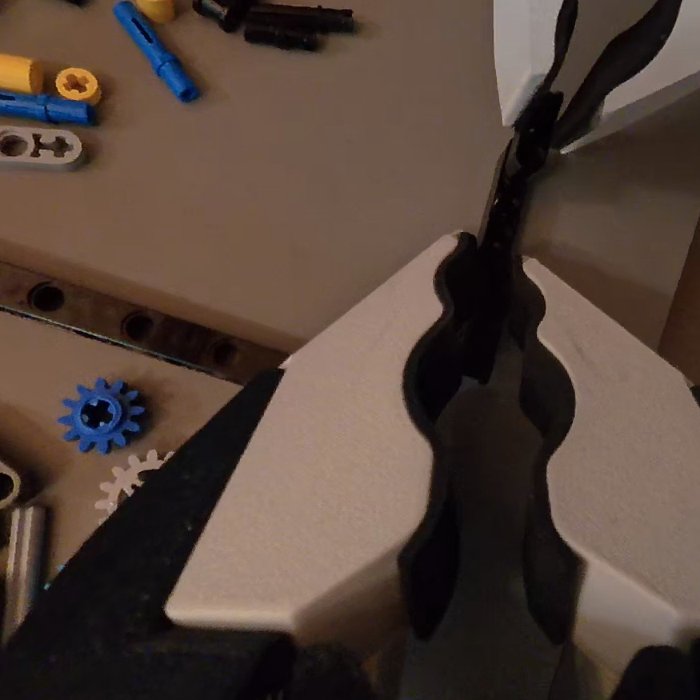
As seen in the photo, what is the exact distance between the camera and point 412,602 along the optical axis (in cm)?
7.2

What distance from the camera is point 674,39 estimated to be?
0.10 metres

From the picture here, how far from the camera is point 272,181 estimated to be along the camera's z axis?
0.15 meters

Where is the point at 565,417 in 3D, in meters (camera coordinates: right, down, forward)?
(0.033, 0.010, 0.093)

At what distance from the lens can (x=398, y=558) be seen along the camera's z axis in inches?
2.79

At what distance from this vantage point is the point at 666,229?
15.7 centimetres

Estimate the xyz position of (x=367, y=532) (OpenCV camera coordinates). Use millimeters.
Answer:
(3, 20, 75)

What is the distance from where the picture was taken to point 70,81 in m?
0.15

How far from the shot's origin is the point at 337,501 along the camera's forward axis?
7.9 cm

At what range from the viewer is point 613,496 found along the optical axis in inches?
2.85

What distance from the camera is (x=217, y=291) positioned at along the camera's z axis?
145 mm

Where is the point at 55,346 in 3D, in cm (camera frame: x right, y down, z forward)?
(-5.3, -0.1, 14.1)
